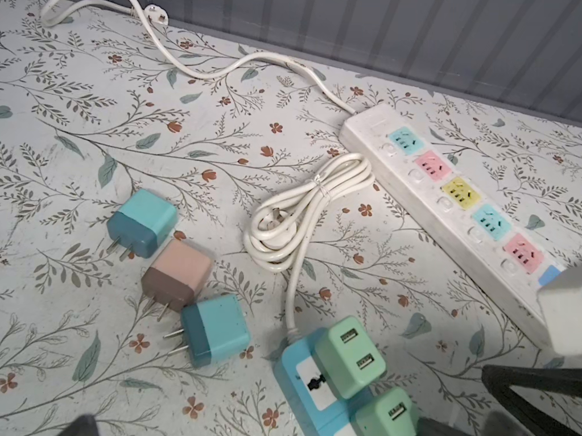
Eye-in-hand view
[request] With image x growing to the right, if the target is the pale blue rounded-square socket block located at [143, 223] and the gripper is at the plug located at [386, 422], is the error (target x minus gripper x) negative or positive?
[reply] negative
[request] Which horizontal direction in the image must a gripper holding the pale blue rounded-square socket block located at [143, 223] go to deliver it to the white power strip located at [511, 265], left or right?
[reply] right
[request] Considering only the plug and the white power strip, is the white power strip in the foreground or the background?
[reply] the background
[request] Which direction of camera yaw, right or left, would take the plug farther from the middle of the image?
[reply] left
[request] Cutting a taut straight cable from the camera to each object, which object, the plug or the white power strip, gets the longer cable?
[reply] the white power strip
